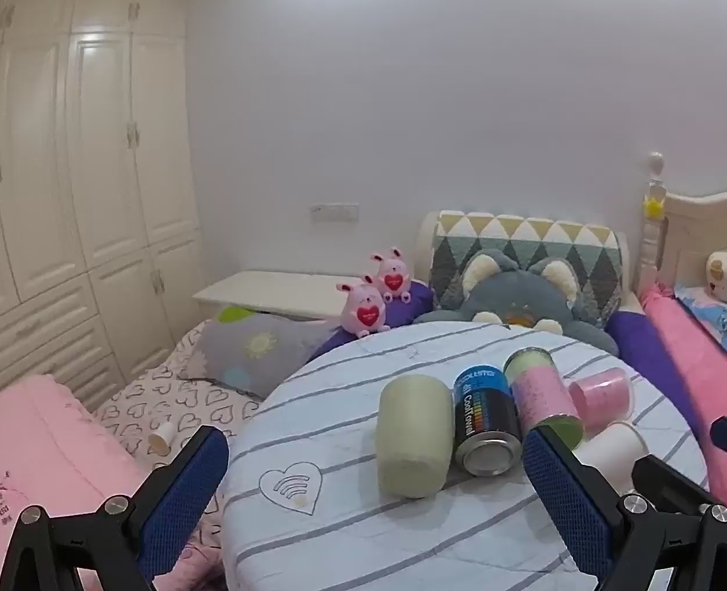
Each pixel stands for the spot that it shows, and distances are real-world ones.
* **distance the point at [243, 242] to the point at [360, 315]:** 124.6 cm
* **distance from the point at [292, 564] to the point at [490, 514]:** 17.5 cm
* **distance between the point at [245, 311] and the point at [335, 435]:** 111.2 cm
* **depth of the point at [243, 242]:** 186.8 cm
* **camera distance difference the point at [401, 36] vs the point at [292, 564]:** 90.7 cm
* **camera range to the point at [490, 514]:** 25.4 cm
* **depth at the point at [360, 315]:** 86.1 cm
